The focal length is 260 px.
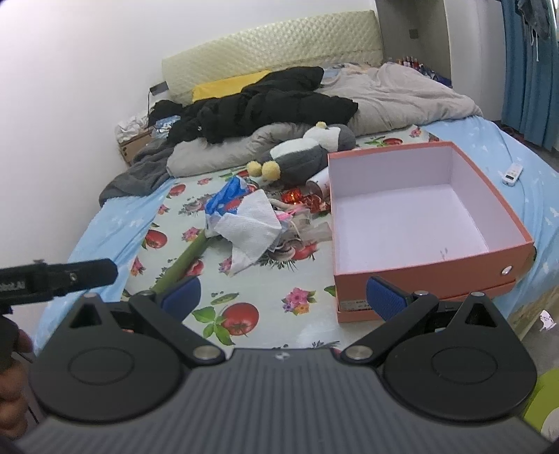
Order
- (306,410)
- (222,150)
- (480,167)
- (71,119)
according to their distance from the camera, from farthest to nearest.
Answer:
(71,119), (222,150), (480,167), (306,410)

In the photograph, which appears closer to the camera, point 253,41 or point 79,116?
point 79,116

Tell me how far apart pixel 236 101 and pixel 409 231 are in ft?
2.585

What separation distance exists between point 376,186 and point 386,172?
45mm

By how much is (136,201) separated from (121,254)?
324 millimetres

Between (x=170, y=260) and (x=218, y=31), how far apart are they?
2.005 metres

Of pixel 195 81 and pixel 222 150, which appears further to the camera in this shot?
pixel 195 81

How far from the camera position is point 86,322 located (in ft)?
0.229

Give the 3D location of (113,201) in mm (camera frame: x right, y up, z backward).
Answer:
(-750, 71, -964)

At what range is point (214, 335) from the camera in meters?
0.406

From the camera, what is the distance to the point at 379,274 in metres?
0.294

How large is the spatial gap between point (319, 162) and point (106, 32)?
221.2 centimetres

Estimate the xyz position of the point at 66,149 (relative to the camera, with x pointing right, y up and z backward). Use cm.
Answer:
(-143.3, 44.4, -121.6)

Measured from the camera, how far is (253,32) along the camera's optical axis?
167.5 cm

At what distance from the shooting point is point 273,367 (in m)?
0.056

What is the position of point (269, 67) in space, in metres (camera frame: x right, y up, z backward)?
(-0.114, 1.210, -1.844)

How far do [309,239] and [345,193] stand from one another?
0.529ft

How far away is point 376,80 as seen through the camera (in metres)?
1.150

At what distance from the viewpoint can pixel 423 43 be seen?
64.54 inches

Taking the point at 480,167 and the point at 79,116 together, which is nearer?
the point at 480,167

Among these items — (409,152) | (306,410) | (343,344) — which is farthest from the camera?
(409,152)

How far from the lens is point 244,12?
1.611 meters

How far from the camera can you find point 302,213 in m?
0.580
